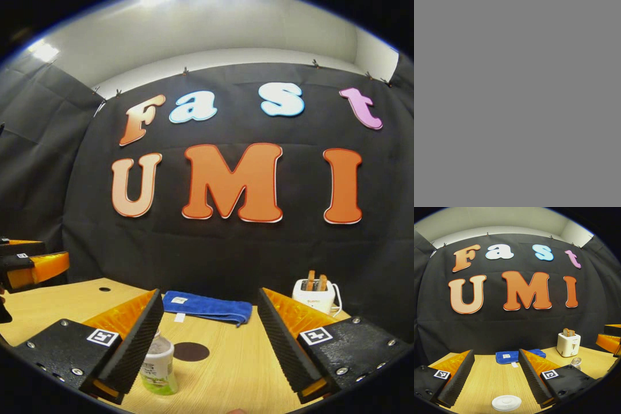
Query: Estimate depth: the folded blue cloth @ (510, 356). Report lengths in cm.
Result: 53.8 centimetres
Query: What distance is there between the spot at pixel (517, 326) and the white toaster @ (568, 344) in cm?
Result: 37.1 centimetres
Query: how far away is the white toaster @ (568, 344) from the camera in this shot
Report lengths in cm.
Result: 46.5 centimetres
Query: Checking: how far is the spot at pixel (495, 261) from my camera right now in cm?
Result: 59.5 centimetres
